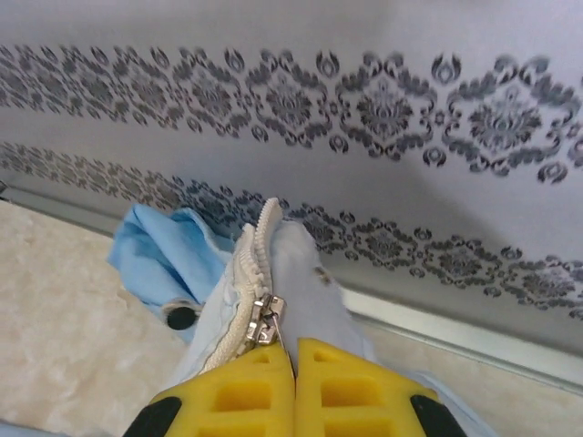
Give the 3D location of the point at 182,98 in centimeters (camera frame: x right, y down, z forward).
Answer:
(-7.9, -8.9, 25.8)

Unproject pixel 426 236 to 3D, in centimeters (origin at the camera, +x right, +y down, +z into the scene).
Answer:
(10.1, 1.0, 26.7)

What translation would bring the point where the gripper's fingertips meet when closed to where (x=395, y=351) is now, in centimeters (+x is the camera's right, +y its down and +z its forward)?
(9.1, 7.9, 22.2)

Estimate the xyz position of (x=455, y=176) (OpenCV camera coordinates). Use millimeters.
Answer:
(97, -27, 212)

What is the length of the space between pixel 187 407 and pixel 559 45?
17.5 cm

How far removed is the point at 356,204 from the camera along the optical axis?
10.73 inches

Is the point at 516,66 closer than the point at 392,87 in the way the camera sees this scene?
Yes

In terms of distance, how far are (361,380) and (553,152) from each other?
0.544 feet

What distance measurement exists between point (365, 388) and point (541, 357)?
30.7 centimetres

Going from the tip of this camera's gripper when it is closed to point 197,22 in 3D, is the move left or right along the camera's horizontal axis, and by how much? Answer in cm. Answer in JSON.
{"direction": "left", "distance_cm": 5.3}

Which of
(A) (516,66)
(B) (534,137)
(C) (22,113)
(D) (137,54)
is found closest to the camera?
(A) (516,66)

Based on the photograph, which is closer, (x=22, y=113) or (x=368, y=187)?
(x=368, y=187)

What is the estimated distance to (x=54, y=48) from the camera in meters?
0.27

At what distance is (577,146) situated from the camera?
16.5 cm

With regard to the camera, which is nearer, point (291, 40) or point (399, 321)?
point (291, 40)

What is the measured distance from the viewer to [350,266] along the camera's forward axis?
34.9 cm

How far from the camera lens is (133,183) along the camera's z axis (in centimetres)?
41.4

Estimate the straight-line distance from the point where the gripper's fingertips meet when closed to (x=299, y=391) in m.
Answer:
0.03

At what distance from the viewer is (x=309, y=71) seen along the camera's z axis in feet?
0.64

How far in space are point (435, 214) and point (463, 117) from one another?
3.23 inches

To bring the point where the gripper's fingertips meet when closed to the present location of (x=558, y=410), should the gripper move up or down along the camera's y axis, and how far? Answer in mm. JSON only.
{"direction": "down", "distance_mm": 105}

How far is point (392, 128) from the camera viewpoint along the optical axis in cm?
20.4

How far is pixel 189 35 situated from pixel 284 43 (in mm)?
63

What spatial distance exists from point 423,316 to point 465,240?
11.7 cm

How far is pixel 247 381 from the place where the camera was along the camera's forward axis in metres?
0.07

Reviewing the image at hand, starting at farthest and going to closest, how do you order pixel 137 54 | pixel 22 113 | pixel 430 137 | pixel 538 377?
pixel 22 113, pixel 538 377, pixel 137 54, pixel 430 137

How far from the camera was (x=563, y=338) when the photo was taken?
29.0cm
